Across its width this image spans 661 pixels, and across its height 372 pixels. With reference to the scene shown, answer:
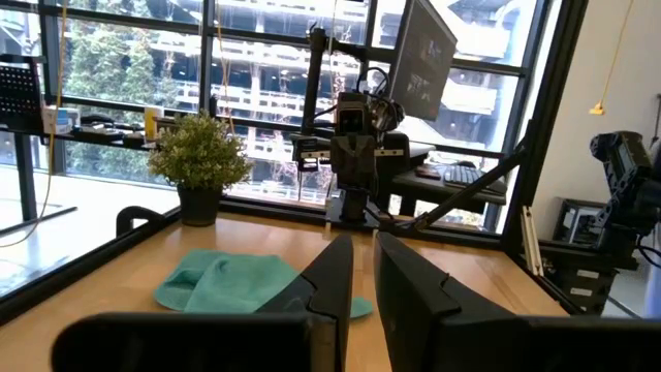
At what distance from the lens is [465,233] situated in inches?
33.08

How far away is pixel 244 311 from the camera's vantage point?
39.8 centimetres

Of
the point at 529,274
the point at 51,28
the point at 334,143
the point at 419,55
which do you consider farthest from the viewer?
the point at 51,28

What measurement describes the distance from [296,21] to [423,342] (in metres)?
3.28

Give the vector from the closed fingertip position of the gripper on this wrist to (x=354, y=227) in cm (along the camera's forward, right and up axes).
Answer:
(66.2, 3.9, -6.9)

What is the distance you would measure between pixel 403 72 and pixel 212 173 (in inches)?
29.95

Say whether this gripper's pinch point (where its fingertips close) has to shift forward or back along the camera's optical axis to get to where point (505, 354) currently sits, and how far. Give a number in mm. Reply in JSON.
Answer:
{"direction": "back", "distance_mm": 70}

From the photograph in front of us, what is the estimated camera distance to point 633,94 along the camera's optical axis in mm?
2894

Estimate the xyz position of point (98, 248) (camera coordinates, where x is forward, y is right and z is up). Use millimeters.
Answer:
(488, -346, -87)

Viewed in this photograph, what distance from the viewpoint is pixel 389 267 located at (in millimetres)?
85

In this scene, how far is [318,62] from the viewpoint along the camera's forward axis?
4.234 feet

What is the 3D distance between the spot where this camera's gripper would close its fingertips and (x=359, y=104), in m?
0.50

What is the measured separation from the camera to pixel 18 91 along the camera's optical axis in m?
1.74

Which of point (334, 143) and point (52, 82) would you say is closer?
point (334, 143)

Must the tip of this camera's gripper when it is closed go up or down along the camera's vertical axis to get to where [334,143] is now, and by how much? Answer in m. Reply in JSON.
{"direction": "up", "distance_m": 0.095}

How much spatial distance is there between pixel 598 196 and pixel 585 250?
2.98m

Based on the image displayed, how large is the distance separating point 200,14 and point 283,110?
107.1cm

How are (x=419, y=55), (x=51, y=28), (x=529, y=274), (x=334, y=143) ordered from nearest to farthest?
(x=334, y=143)
(x=529, y=274)
(x=419, y=55)
(x=51, y=28)

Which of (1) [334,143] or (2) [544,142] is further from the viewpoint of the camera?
(2) [544,142]

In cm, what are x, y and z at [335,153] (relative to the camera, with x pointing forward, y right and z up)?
(55.2, 0.3, 6.0)

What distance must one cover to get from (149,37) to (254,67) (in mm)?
948

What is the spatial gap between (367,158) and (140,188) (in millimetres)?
3324

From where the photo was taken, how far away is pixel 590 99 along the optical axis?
9.608ft

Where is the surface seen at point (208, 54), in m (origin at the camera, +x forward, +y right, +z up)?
(2.978, -1.122, 1.213)

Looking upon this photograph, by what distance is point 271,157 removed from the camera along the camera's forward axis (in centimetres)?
322.0

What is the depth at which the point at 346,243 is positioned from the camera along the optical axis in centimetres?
9.6
